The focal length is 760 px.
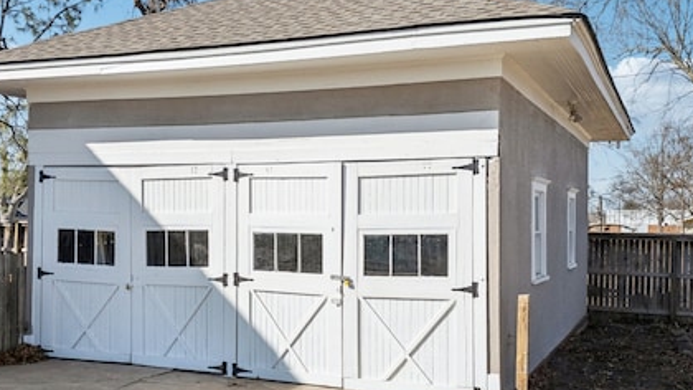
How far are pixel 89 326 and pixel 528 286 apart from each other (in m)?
4.88

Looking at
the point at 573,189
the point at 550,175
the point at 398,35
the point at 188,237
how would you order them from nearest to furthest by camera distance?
the point at 398,35 < the point at 188,237 < the point at 550,175 < the point at 573,189

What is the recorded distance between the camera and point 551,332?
9758mm

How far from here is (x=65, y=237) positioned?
337 inches

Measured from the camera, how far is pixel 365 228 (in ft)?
23.8

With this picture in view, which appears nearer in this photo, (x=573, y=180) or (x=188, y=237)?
(x=188, y=237)

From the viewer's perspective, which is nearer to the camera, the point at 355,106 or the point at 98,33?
the point at 355,106

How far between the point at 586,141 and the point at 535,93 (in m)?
6.08

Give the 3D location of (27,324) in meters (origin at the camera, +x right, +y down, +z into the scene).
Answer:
(-3.79, 1.53, 8.69)

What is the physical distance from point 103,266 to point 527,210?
4.69m

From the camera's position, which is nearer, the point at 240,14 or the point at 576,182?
the point at 240,14

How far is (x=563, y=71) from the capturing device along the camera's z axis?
8.09 metres

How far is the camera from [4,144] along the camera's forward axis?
19.5 m

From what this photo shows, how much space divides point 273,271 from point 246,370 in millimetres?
1079

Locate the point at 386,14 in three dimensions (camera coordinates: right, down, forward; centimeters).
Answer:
(38, -172, 734)

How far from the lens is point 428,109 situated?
7135mm

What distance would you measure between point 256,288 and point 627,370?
4.77 meters

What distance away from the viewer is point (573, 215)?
11.9 metres

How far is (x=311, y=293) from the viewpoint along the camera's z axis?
7.43m

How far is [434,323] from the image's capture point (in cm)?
700

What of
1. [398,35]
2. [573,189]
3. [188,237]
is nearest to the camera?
[398,35]

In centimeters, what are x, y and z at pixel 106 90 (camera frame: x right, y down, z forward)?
(-267, -117, 831)

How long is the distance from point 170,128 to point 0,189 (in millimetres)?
14447
